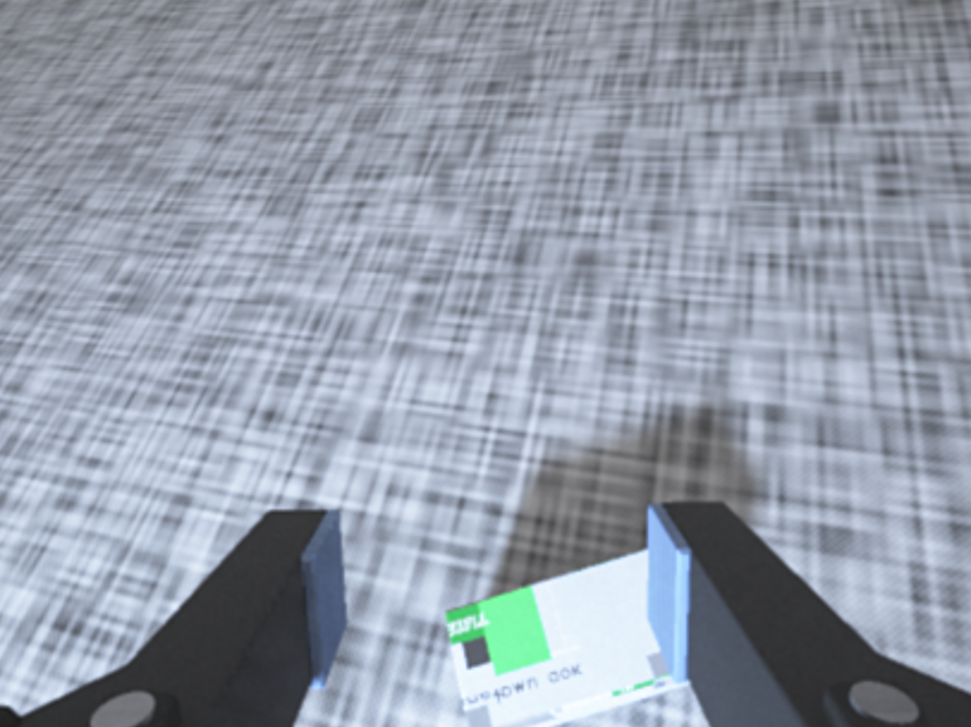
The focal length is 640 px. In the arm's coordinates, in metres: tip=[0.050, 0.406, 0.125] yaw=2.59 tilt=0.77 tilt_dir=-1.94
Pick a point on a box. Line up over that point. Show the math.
Box: pixel (558, 649)
Where the gripper would land if it went straight down: (562, 659)
Gap right in the picture ≈ -0.001 m
Gap up in the picture ≈ 0.003 m
Picture right, in the arm's axes = (cos(yaw), sin(yaw)) = (cos(2.59), sin(2.59)) = (-0.852, 0.524)
Picture up, in the arm's axes = (-sin(yaw), cos(yaw)) = (-0.524, -0.852)
Move = gap right × picture right + gap up × picture up = -0.001 × (-0.852, 0.524) + 0.003 × (-0.524, -0.852) = (-0.001, -0.003) m
New position = tip + move = (0.050, 0.406) + (-0.001, -0.003) = (0.049, 0.403) m
Distance to move = √((-0.001)² + (-0.003)²) = 0.003 m
Already lined up (within 0.02 m)? 0.003 < 0.02, so yes
